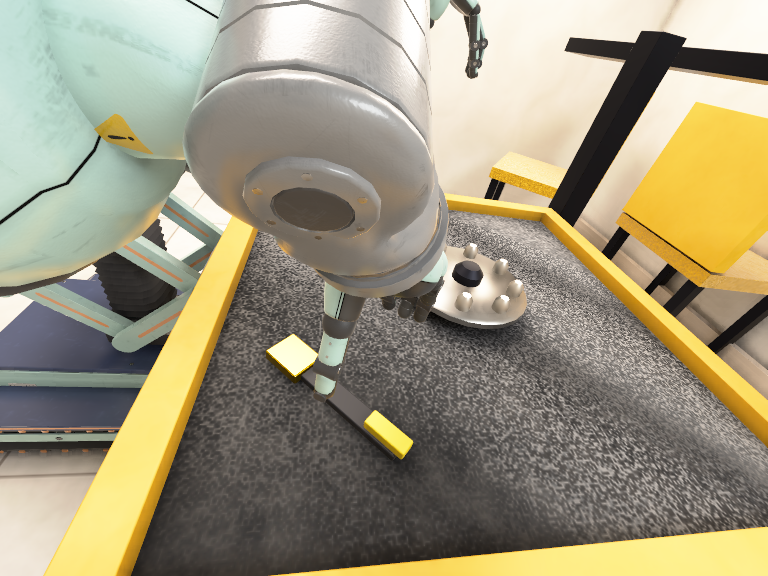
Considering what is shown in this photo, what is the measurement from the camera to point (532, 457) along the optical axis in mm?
340

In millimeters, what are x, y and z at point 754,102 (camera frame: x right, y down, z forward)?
(1768, -885, 1568)

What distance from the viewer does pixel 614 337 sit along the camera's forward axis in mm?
527

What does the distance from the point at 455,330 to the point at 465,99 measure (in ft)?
7.17

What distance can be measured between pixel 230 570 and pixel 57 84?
0.29m

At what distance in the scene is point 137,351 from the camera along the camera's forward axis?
809 millimetres

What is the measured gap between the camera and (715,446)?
395 millimetres

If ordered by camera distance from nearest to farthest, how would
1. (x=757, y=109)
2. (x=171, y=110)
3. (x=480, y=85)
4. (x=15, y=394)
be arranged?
(x=171, y=110)
(x=15, y=394)
(x=757, y=109)
(x=480, y=85)

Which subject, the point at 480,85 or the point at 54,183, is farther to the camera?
the point at 480,85

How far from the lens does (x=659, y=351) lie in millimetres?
521

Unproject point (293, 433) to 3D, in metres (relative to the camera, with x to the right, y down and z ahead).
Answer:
(-0.086, 0.139, 0.314)

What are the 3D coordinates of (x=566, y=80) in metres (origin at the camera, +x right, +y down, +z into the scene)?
(1.202, -1.366, 2.163)

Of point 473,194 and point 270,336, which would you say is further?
point 473,194

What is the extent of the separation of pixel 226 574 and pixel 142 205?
10.48 inches

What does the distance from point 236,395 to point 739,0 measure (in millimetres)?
2819

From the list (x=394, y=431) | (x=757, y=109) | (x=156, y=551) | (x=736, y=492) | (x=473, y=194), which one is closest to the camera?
(x=156, y=551)

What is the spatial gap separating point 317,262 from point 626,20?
2.90 m

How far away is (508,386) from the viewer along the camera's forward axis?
40.8 cm

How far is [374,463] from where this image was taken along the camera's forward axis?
306mm

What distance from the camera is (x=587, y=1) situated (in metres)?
1.91

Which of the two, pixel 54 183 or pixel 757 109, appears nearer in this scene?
pixel 54 183

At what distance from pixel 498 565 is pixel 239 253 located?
17.83 inches

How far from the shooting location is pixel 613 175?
2.30 m
